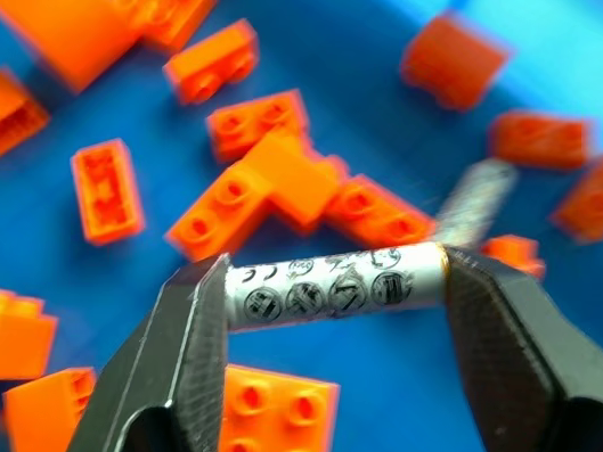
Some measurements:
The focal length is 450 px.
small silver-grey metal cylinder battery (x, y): (331, 288)
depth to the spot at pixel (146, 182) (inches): 6
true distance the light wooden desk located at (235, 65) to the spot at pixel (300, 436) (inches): can't see any light wooden desk
